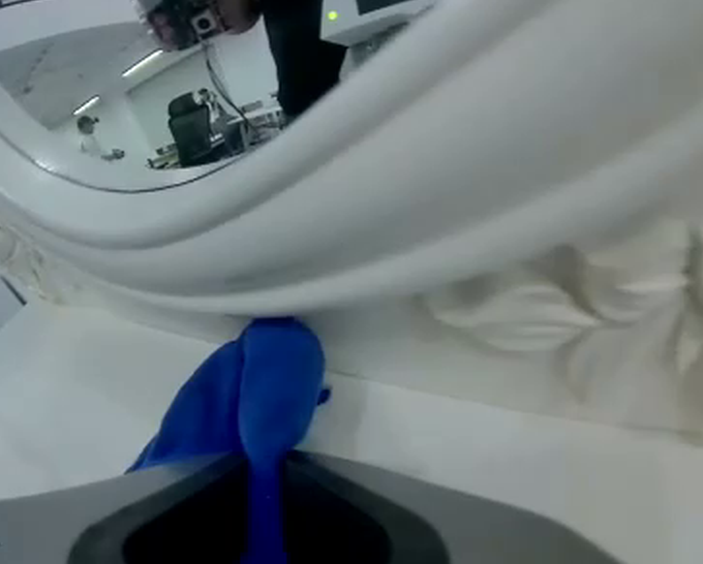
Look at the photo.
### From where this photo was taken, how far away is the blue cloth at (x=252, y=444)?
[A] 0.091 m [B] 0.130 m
A

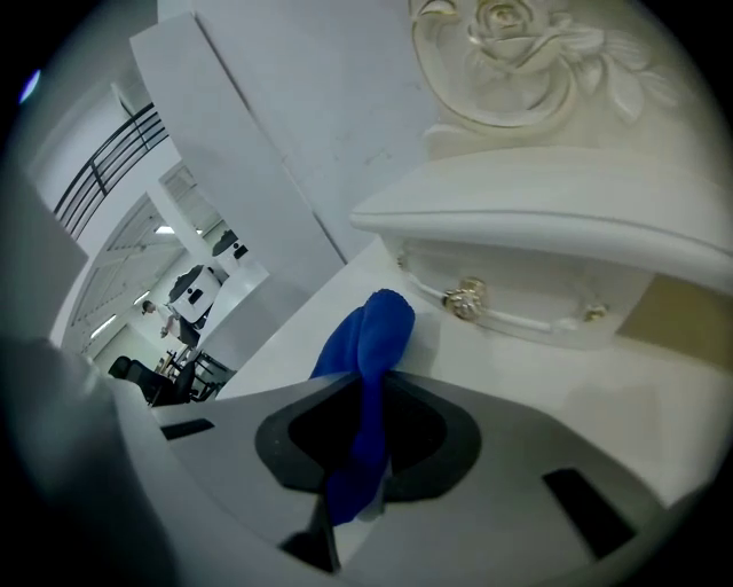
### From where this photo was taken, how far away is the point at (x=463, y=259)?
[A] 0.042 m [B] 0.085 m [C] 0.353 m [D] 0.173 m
B

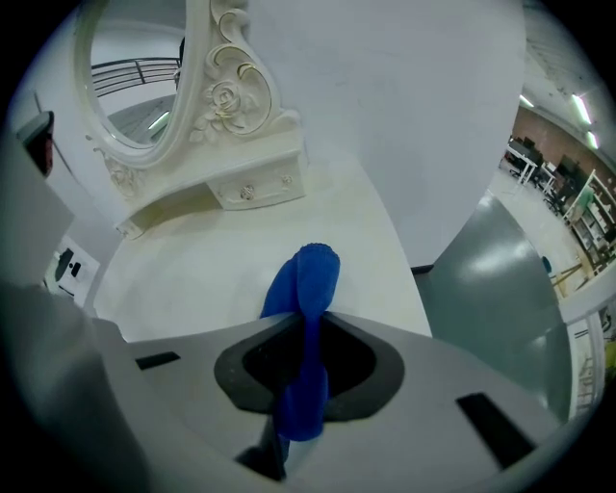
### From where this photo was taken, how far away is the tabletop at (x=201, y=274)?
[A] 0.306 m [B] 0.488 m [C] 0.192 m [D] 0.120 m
C

